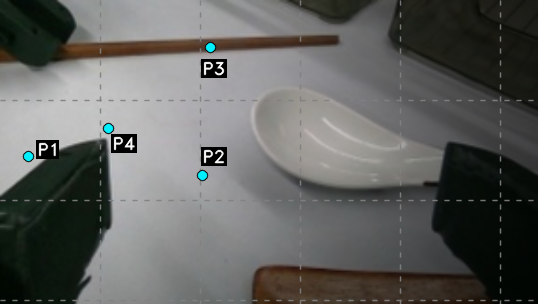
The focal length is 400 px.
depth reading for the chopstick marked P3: 0.210 meters
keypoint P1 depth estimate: 0.167 meters
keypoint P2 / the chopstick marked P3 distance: 0.081 meters
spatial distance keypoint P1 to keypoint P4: 0.036 meters
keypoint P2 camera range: 0.162 meters
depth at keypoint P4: 0.177 meters
